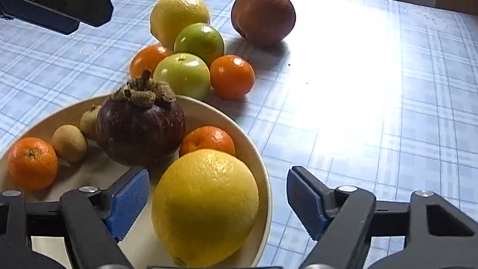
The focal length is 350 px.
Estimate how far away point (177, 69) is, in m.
0.289
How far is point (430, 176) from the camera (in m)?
0.227
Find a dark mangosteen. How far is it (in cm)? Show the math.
Location: (143, 128)
Endpoints: (106, 154), (176, 97)
Size in pixels = √((176 − 106)² + (154 − 97)²) = 90 px
True size ≈ 5.9 cm
Depth = focal length × true size ÷ size in pixels = 350 × 5.9 ÷ 90 = 22.9 cm
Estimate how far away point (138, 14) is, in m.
0.472
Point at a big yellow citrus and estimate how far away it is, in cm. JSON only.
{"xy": [203, 212], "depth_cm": 15.5}
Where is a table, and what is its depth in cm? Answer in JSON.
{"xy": [406, 105], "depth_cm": 29.4}
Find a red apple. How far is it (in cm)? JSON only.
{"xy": [263, 14], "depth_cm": 36.1}
